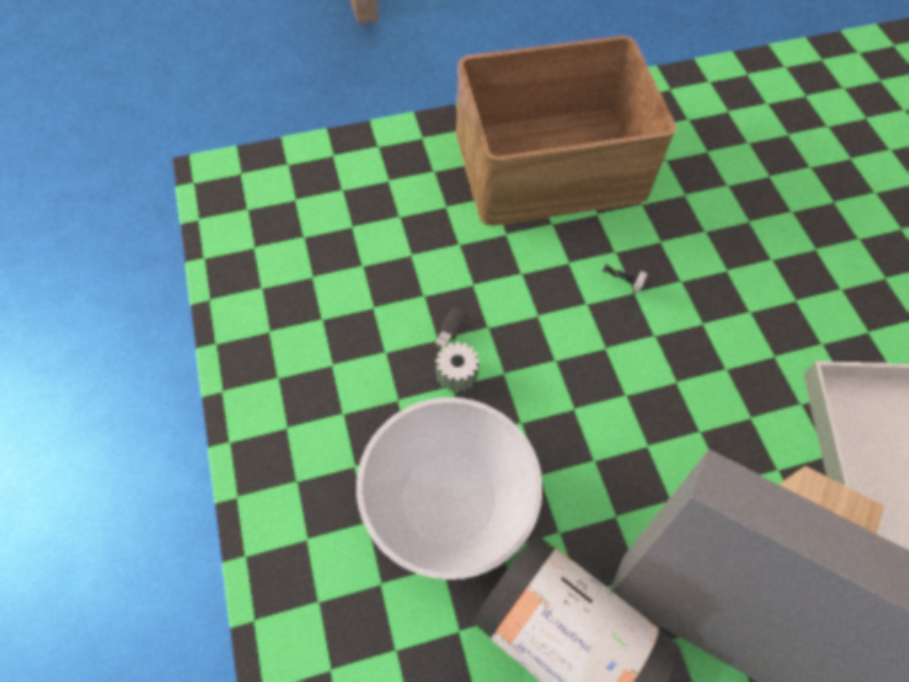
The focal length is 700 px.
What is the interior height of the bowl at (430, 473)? 3.7 cm
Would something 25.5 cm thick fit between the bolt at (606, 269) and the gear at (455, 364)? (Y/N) N
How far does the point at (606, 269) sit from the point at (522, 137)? 16.5 cm
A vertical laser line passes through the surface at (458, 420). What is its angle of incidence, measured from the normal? 58 degrees
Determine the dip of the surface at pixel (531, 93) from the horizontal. 90 degrees
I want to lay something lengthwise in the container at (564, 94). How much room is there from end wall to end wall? 14.9 cm
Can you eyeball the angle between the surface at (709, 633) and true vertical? 13 degrees
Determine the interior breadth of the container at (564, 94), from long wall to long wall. 11.1 cm
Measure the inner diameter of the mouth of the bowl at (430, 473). 11.5 cm
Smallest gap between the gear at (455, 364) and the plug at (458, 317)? 0.5 cm
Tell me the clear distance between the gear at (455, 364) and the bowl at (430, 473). 2.7 cm
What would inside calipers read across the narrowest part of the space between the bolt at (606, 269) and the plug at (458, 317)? 12.1 cm
